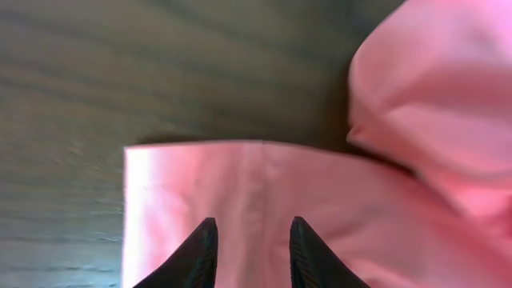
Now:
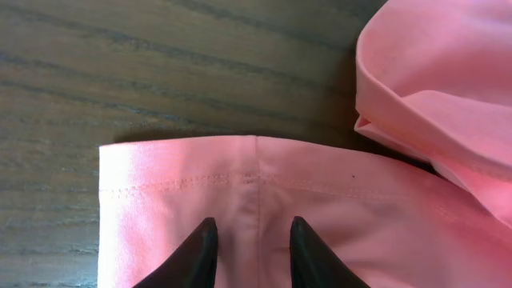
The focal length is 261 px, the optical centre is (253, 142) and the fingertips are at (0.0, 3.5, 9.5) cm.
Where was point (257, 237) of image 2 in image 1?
[262, 231]
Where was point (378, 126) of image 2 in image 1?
[370, 137]
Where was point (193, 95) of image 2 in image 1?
[206, 104]
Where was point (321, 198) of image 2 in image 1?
[318, 198]
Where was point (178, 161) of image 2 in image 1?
[193, 163]
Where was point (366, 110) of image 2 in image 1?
[359, 123]
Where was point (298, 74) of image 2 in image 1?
[299, 86]
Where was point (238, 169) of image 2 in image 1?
[245, 171]
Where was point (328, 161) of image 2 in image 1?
[326, 165]
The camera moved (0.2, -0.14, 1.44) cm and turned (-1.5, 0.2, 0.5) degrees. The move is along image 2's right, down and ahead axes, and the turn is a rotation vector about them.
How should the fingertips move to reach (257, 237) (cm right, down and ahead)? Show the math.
In image 1: (262, 231)
Lens distortion: small
With the camera's turn undone = (262, 231) rotated by (1.5, -0.2, -0.5) degrees = (262, 223)
Parallax in y = 223 - 237 = -14 px
Pixels from centre = 223 - 142 = 81 px
Depth = (focal length * move down - pixels from centre * move ahead) / parallax = (261 * (-0.14) - 81 * 1.44) / (-14) = (-36.54 - 116.64) / (-14) = -153.18 / (-14) = 10.9 cm
Right of the camera = (x - centre x) * depth / focal length = (257 - 253) * 10.9 / 261 = 0.2 cm
Down from the camera = (y - centre y) * depth / focal length = (237 - 142) * 10.9 / 261 = 4.0 cm
Offset = (right, down, depth) - fingertips = (0.2, 4.0, 10.9) - (0.0, 3.5, 9.5) = (0.2, 0.5, 1.4) cm
Between the fingers? maybe
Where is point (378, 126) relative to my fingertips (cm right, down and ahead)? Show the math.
In image 1: (370, 137)
Lens distortion: small
With the camera's turn undone = (370, 137) rotated by (1.5, -0.2, -0.5) degrees = (369, 129)
Parallax in x = 369 - 378 = -9 px, too small to triangulate
Estimated depth: about 9.7 cm
Right of the camera = (x - centre x) * depth / focal length = (378 - 253) * 9.7 / 261 = 4.6 cm
Down from the camera = (y - centre y) * depth / focal length = (126 - 142) * 9.7 / 261 = -0.6 cm
Offset = (right, down, depth) - fingertips = (4.6, -0.6, 9.7) - (0.0, 3.5, 9.5) = (4.6, -4.1, 0.2) cm
Between the fingers? no
